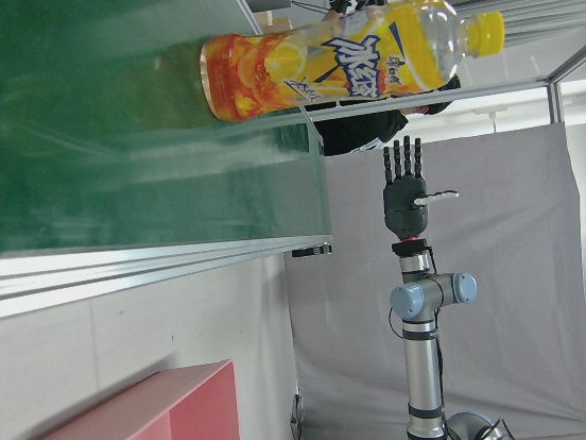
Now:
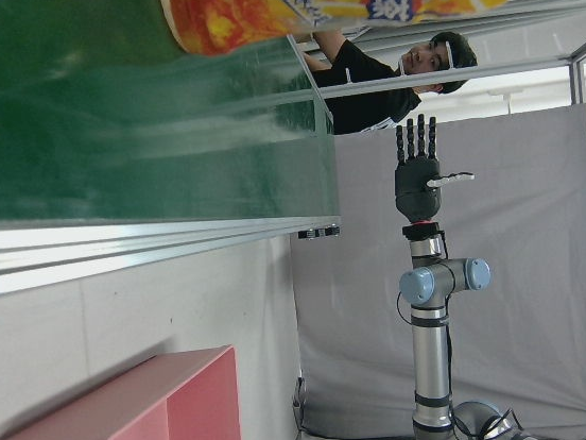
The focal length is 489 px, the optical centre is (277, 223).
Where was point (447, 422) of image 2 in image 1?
[440, 433]
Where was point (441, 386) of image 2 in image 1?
[433, 397]
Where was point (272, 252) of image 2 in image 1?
[267, 271]
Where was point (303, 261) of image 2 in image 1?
[297, 280]
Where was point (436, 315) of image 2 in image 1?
[426, 328]
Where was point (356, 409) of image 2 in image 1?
[352, 425]
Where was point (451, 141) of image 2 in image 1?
[437, 160]
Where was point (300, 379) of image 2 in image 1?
[297, 397]
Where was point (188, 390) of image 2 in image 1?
[190, 404]
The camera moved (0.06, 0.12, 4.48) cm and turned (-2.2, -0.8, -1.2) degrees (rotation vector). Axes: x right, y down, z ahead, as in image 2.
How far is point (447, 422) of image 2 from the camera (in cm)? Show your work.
Match in image 1: (440, 433)
Lens distortion: small
Without the rotation = (440, 433) rotated by (2.2, 0.8, 1.2) degrees = (441, 415)
Disparity in y = 415 - 422 = -7 px, too small to triangulate
Depth by eye ≈ 114.6 cm
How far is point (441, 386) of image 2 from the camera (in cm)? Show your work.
Match in image 1: (433, 397)
Lens distortion: small
Without the rotation = (433, 397) rotated by (2.2, 0.8, 1.2) degrees = (435, 380)
Disparity in x = 435 - 441 = -6 px, too small to triangulate
Depth by eye ≈ 113.5 cm
